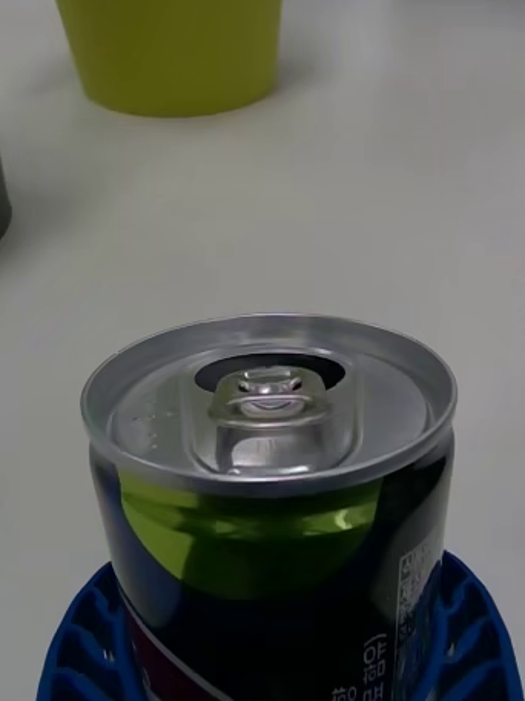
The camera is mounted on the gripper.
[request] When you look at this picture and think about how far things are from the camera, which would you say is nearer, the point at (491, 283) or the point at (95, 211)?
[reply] point at (491, 283)
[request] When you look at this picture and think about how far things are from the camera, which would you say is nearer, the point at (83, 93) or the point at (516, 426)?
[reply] point at (516, 426)
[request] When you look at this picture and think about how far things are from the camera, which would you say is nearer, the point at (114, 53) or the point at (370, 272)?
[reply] point at (370, 272)
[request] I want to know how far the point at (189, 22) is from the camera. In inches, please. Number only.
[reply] 15.9
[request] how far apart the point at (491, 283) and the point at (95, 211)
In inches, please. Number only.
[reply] 8.7
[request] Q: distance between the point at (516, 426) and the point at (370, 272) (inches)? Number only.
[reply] 4.4
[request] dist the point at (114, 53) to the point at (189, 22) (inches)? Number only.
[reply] 2.3
